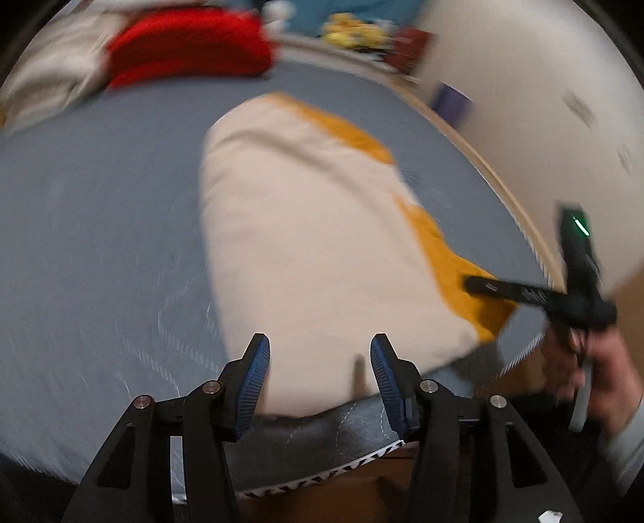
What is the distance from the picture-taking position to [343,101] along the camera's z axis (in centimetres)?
69.3

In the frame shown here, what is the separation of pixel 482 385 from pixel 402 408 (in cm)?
34.7

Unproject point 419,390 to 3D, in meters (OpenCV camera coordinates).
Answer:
(0.035, 0.041, 0.075)

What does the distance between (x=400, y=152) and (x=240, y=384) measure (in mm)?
687

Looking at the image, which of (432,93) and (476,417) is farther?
(432,93)

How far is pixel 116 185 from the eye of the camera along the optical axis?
0.27 metres

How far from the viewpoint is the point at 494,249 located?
51.9 centimetres

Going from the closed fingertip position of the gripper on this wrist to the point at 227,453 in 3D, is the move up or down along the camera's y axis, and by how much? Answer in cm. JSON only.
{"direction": "down", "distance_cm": 12.9}

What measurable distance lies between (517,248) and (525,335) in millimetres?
347

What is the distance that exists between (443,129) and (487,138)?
1.240 ft

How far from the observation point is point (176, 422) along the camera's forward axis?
2.41 inches

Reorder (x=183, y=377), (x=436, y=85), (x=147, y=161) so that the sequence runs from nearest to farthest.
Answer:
1. (x=183, y=377)
2. (x=147, y=161)
3. (x=436, y=85)

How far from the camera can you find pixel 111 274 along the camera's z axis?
21.1 centimetres

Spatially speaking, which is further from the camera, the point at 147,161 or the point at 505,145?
the point at 505,145

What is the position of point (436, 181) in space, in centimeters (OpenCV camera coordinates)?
(31.1, -24.7, 58.2)

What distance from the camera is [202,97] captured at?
1.538ft

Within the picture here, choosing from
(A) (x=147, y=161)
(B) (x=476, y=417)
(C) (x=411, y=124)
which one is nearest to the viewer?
(B) (x=476, y=417)

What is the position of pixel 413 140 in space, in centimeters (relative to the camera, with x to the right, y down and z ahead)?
(30.9, -44.4, 70.4)

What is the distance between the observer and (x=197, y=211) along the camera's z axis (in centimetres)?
28.6

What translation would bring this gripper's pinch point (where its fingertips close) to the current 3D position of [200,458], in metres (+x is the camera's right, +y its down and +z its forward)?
(-0.031, 0.013, -0.086)

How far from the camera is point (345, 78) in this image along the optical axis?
0.95 meters

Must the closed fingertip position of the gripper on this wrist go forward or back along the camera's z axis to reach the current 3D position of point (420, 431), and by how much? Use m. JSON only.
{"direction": "back", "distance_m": 0.069}

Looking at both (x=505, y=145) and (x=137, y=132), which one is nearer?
(x=137, y=132)

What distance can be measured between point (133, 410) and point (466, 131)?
1.69 meters

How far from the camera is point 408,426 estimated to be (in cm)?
6.4

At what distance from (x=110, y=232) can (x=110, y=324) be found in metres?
0.13

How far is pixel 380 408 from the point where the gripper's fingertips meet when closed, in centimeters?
17.3
